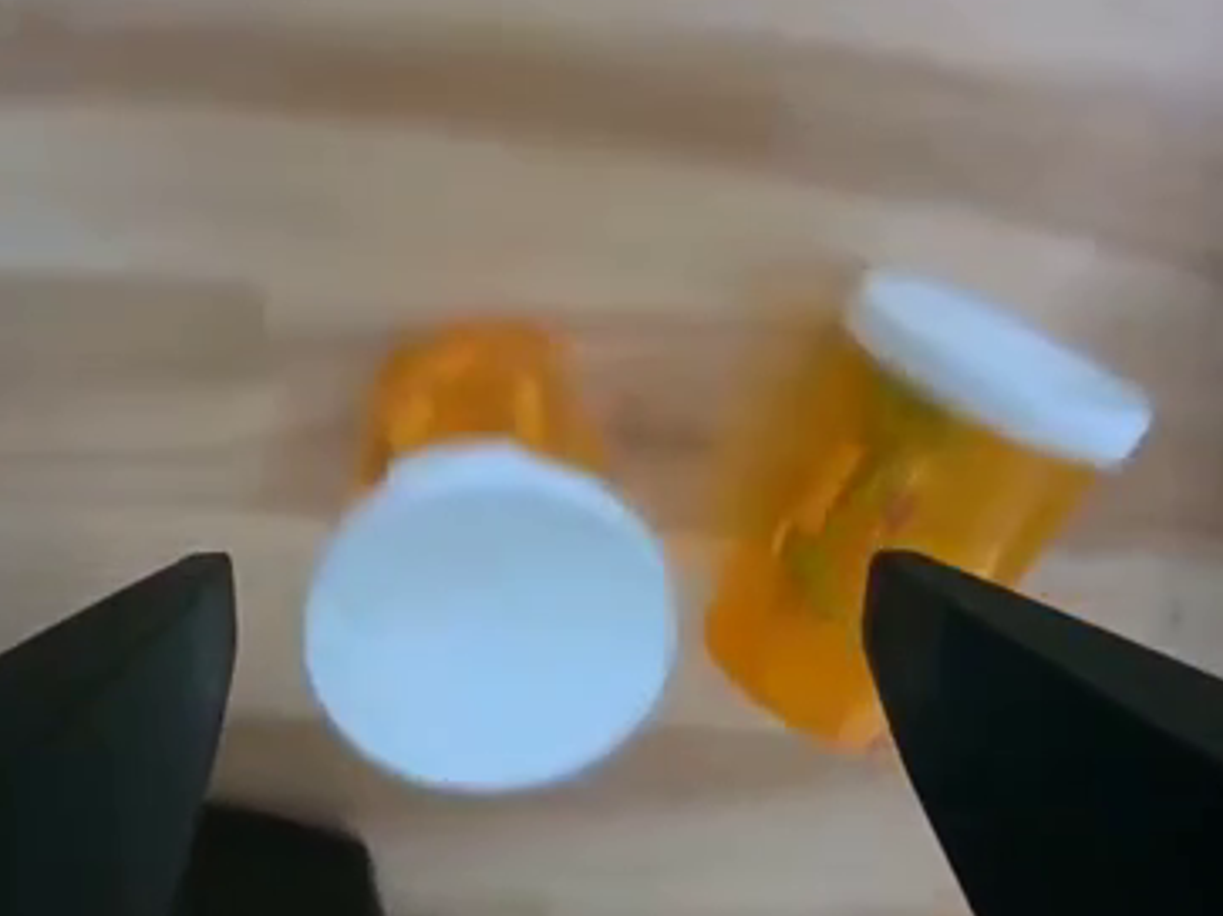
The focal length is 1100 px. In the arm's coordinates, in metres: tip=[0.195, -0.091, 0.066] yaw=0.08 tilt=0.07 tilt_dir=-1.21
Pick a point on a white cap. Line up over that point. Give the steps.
White cap: pixel (490, 607)
Going straight down, the gripper lands at: (540, 490)
Error right in the picture: about -0.006 m
Error up in the picture: about -0.015 m
Picture right, in the arm's axes = (cos(yaw), sin(yaw)) = (cos(0.08), sin(0.08)) = (0.997, 0.080)
Picture up, in the arm's axes = (-sin(yaw), cos(yaw)) = (-0.080, 0.997)
Move = error right * picture right + error up * picture up = -0.006 * (0.997, 0.080) + (-0.015) * (-0.080, 0.997) = (-0.005, -0.015) m
New position = tip + move = (0.195, -0.091) + (-0.005, -0.015) = (0.190, -0.106) m
Length of the move = sqrt((-0.005)^2 + (-0.015)^2) = 0.016 m
Lined up before the move (within 0.02 m)? 0.016 < 0.02, so yes
